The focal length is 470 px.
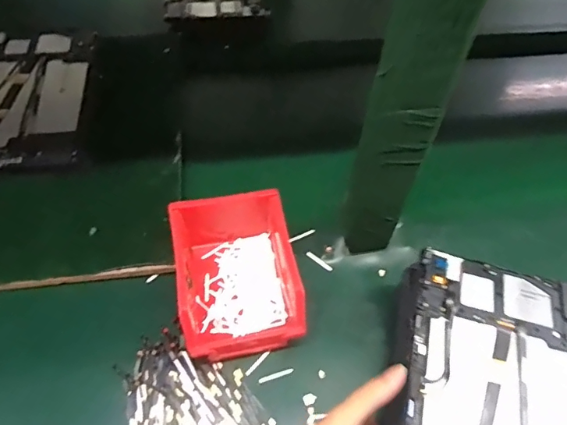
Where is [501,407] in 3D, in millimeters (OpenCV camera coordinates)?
(166, 147, 333)

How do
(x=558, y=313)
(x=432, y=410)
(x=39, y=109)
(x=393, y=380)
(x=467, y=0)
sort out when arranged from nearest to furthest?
1. (x=467, y=0)
2. (x=393, y=380)
3. (x=432, y=410)
4. (x=558, y=313)
5. (x=39, y=109)

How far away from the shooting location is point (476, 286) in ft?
1.274

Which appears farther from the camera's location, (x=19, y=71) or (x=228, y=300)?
(x=19, y=71)

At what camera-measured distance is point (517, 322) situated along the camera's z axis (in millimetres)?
371

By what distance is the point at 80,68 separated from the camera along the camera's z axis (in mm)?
620

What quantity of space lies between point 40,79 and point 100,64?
7.5 centimetres

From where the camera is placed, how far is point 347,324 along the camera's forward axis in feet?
1.510

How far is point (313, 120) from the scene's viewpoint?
692mm

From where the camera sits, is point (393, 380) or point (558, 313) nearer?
point (393, 380)

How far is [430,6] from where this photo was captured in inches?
10.64

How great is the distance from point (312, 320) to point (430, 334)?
136 mm

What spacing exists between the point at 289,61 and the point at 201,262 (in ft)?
1.219

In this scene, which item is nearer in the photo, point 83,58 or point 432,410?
point 432,410

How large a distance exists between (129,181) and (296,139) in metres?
0.252

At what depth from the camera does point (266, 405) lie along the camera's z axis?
41.4 centimetres

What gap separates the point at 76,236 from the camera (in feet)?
1.643

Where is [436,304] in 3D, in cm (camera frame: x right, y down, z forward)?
(12.8, 7.7, 37.6)

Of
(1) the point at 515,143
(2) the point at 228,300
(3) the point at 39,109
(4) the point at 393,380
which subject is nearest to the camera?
(4) the point at 393,380

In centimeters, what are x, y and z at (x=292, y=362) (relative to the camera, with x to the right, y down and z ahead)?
(1.0, 14.4, 43.8)

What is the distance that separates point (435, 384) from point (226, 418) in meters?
0.185

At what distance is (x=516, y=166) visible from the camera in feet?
2.014

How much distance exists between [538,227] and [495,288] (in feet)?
0.670
